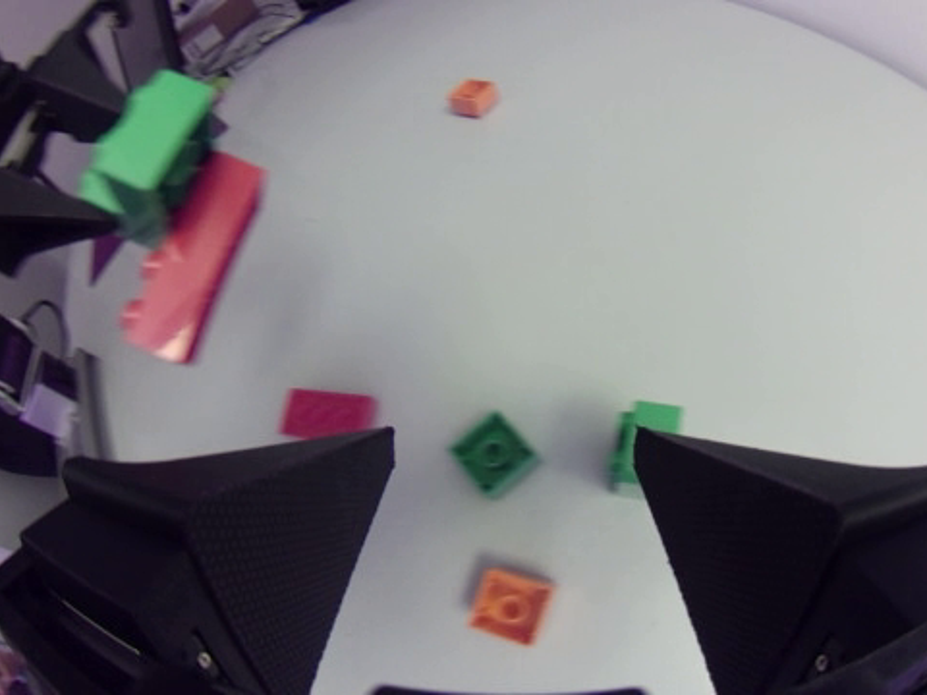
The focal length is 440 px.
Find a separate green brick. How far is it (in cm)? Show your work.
Pixel: (491, 452)
Opposite edges: (470, 476), (518, 434)
Size in the image = sqrt((518 - 470)^2 + (476 - 434)^2) = 64 px
Physical size ≈ 3.2 cm
Distance from the camera = focal length * physical size / size in the image = 440 * 3.2 / 64 = 22.0 cm
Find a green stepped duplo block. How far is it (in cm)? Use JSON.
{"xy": [655, 416], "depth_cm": 15.9}
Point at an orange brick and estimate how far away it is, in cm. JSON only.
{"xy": [512, 597], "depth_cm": 16.9}
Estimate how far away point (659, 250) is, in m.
0.260
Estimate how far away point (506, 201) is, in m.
0.304
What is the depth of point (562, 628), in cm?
17.5
